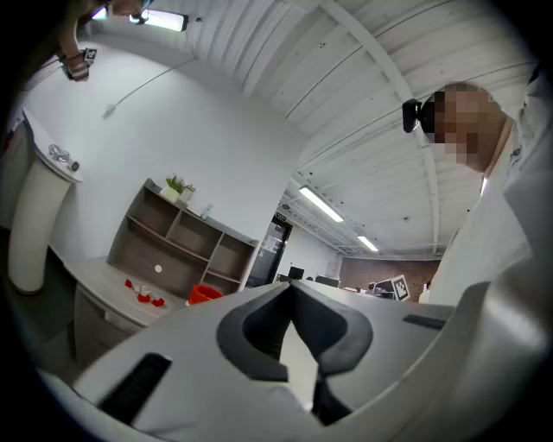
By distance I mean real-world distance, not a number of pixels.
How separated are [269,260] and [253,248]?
2.623m

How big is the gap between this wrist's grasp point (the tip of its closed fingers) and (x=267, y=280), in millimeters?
3634

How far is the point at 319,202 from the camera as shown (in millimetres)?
2397

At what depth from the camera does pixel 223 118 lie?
42.04 inches

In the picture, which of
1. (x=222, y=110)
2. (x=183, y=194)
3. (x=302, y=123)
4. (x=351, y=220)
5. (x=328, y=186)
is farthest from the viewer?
(x=351, y=220)

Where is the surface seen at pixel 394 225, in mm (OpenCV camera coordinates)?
(2760, 182, 2626)

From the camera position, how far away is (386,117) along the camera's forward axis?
104.0 cm

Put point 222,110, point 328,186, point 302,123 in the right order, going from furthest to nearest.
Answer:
point 328,186 > point 302,123 > point 222,110

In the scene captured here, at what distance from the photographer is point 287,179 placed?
4.579 ft

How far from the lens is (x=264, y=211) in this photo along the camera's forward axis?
1181mm

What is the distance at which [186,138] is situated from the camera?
0.856m

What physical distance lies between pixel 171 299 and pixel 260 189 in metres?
1.113

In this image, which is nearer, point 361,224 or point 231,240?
point 231,240

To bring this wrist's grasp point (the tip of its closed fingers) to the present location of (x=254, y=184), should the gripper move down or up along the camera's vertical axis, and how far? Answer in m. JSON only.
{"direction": "up", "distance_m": 0.369}

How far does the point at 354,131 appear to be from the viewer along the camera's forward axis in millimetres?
1388

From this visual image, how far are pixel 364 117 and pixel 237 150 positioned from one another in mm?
1519

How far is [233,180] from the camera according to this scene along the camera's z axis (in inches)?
41.60

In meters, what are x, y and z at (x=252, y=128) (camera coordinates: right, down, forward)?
(-0.324, -0.994, 1.245)

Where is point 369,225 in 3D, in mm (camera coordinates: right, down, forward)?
(2288, 194, 3055)

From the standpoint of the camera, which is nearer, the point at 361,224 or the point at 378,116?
the point at 378,116

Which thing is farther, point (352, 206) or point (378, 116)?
point (352, 206)

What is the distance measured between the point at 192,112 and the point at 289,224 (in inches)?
137.32

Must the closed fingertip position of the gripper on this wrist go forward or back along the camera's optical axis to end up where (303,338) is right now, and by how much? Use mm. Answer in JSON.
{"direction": "back", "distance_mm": 34}

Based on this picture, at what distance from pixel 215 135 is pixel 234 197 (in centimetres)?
63.8

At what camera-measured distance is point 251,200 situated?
1.120 m

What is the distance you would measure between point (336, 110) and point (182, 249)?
6.848 feet

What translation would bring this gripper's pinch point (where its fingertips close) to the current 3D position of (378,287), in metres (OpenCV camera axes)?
(0.238, 0.122, 0.154)
